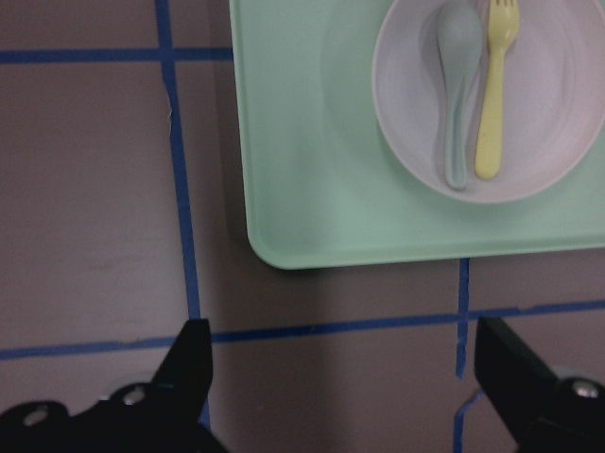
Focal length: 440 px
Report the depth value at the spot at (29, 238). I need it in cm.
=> About 33.7cm
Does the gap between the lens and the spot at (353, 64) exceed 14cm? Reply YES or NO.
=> YES
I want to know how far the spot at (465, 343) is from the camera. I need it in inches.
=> About 15.6in
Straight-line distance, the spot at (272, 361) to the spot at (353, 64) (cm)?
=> About 25.3cm
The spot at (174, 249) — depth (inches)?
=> About 13.8in
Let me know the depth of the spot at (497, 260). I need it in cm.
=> About 38.5cm
